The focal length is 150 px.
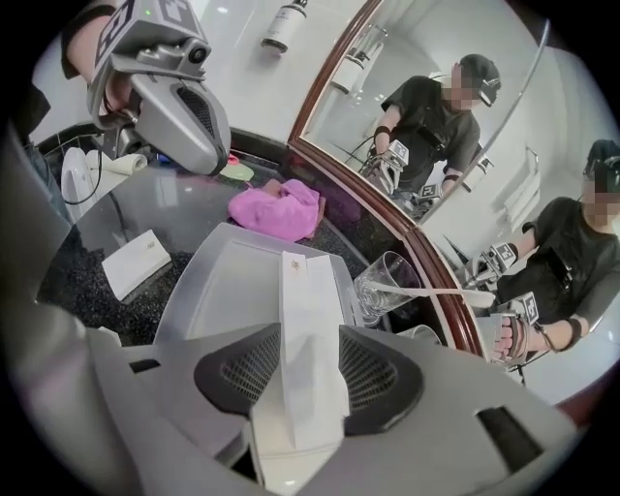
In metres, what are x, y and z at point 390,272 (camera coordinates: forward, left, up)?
(0.213, -0.125, -0.035)

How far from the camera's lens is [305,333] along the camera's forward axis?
0.118 metres

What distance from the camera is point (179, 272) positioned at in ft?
0.479

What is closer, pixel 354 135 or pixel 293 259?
pixel 293 259

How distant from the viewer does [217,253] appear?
0.464ft

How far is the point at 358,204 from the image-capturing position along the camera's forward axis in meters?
0.289

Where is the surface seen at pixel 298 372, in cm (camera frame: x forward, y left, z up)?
(9.6, 1.0, -9.6)

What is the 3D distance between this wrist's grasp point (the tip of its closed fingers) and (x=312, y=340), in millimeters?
28

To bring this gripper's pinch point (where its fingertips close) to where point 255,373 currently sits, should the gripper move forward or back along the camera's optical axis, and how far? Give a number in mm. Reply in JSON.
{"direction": "back", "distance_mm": 34}

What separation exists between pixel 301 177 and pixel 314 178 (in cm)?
4.7

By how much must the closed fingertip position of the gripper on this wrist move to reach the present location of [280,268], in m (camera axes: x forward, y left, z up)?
(0.055, 0.029, 0.033)

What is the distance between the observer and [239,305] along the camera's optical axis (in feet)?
0.390

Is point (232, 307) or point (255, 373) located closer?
point (255, 373)

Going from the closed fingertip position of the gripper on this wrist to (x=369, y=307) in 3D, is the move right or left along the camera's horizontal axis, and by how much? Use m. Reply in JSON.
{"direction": "right", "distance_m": 0.097}

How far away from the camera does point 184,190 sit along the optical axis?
0.227 m

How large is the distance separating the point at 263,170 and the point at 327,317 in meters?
0.448

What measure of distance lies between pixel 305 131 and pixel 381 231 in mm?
318

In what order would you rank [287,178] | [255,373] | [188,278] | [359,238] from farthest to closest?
[287,178]
[359,238]
[188,278]
[255,373]

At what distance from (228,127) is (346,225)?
28.1 cm

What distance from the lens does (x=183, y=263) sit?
0.506ft

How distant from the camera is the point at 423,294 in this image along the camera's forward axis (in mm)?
154

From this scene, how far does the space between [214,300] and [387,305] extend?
21.5 centimetres

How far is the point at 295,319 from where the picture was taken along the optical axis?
124 mm

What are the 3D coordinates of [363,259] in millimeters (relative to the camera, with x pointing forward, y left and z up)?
(317, -116, -19)

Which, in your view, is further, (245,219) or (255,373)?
(245,219)

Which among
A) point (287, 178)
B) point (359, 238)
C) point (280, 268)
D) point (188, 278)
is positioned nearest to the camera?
point (188, 278)

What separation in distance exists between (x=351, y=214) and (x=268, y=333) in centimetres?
28.1
